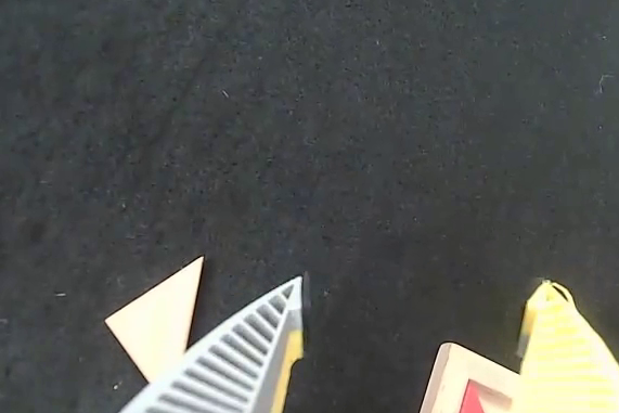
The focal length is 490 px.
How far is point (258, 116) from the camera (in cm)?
19.3
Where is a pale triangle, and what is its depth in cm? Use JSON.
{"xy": [164, 314], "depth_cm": 15.8}
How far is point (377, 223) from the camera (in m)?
0.196
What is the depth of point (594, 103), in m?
0.255
